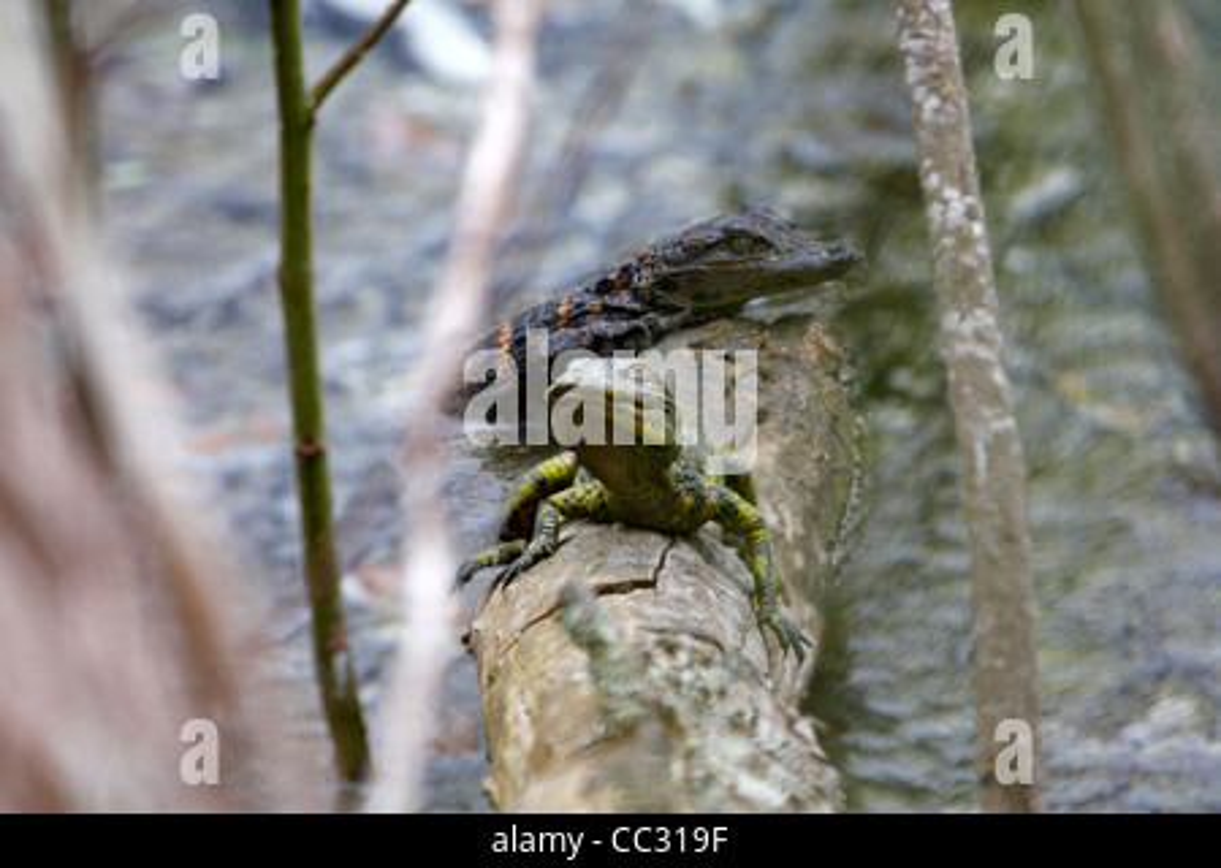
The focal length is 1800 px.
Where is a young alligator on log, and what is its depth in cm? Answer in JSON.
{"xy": [671, 288], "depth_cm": 42.1}
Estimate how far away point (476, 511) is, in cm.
34.1
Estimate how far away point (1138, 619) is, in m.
0.33
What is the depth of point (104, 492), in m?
0.17
